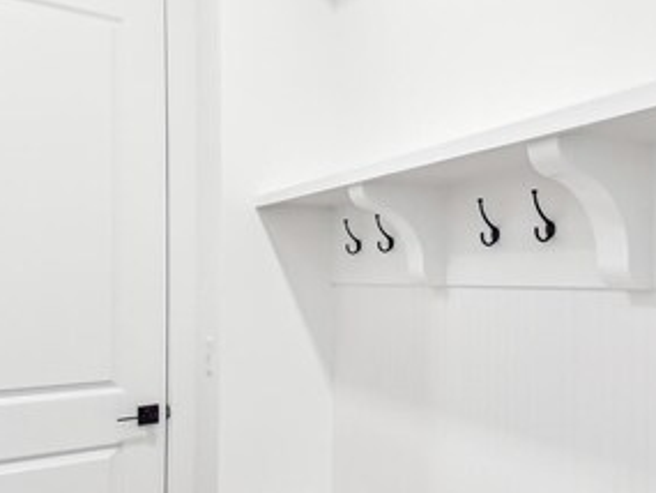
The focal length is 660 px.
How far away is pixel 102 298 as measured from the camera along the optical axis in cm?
218

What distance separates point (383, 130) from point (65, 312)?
1.09 m

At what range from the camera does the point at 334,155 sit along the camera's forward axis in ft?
7.09

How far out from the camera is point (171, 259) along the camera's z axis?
7.46ft

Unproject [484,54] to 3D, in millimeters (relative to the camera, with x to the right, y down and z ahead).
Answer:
(363, -437, 1486)

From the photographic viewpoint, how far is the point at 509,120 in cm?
140

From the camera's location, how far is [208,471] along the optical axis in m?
2.06

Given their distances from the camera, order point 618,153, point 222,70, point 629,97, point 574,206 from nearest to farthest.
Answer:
1. point 629,97
2. point 618,153
3. point 574,206
4. point 222,70

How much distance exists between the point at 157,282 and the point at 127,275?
0.29ft

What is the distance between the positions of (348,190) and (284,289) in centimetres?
59

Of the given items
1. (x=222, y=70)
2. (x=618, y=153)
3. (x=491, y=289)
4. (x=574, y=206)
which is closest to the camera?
(x=618, y=153)

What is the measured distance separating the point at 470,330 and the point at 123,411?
122 cm

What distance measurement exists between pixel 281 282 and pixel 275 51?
0.70 meters

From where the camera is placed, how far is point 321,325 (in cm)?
213

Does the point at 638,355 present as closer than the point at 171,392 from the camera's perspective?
Yes

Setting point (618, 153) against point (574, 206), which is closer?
point (618, 153)

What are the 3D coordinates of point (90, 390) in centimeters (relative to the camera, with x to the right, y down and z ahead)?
(-69, 44, 217)

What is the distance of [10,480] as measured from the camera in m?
2.07

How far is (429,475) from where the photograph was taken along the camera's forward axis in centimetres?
160

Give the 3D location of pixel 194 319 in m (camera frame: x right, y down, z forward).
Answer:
(-0.41, 0.24, 2.29)

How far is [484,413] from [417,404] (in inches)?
10.8

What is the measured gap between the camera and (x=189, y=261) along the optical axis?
229cm

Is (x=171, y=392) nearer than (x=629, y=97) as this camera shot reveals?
No
